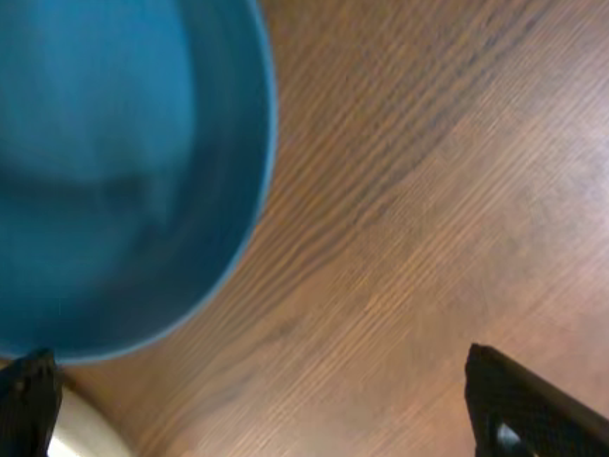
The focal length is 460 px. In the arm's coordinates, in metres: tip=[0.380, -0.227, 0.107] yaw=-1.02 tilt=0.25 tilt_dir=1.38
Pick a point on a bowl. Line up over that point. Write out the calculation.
Bowl: at (41, 86)
Spot straight below the gripper: (301, 219)
Offset right in the picture: about -0.122 m
Offset up in the picture: about 0.057 m
Picture right, in the arm's axes = (cos(yaw), sin(yaw)) = (cos(-1.02), sin(-1.02)) = (0.523, -0.852)
Picture up, in the arm's axes = (-sin(yaw), cos(yaw)) = (0.852, 0.523)
Move = offset right * picture right + offset up * picture up = -0.122 * (0.523, -0.852) + 0.057 * (0.852, 0.523) = (-0.015, 0.134) m
Goal = tip + move = (0.380, -0.227) + (-0.015, 0.134) = (0.365, -0.093) m
Distance to move = sqrt((-0.015)^2 + 0.134^2) = 0.135 m
Lined up before moving (within 0.02 m)? 0.135 >= 0.02, so no
